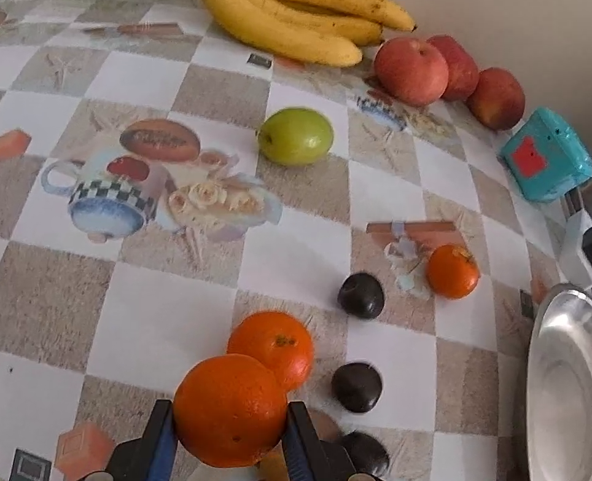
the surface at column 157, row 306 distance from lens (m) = 0.178
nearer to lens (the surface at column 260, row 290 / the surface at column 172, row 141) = surface at column 260, row 290
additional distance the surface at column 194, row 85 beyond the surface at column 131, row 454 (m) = 0.193
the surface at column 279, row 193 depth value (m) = 0.240
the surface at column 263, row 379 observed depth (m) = 0.103
